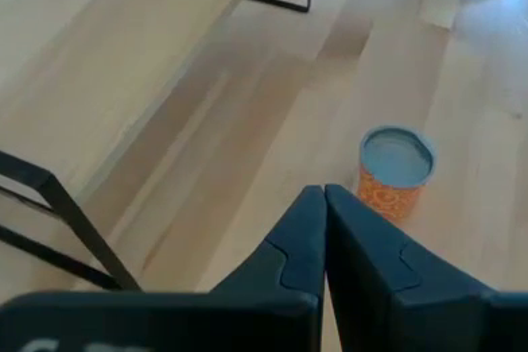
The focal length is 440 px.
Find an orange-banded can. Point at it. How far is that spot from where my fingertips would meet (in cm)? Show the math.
Where the fingertips would meet: pixel (319, 205), depth: about 11.0 cm
Orange-banded can: pixel (396, 154), depth: about 38.0 cm
Ahead = object depth - fingertip depth = 38.0 - 11.0 = 27.0 cm
Right of the fingertips: about 9.3 cm
Down from the fingertips: about 0.3 cm
Distance = sqrt(ahead^2 + right^2 + down^2) = sqrt(27.0^2 + 9.3^2 + 0.3^2) = 28.6 cm
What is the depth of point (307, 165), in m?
0.43
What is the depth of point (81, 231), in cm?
25.1
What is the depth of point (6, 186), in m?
0.23
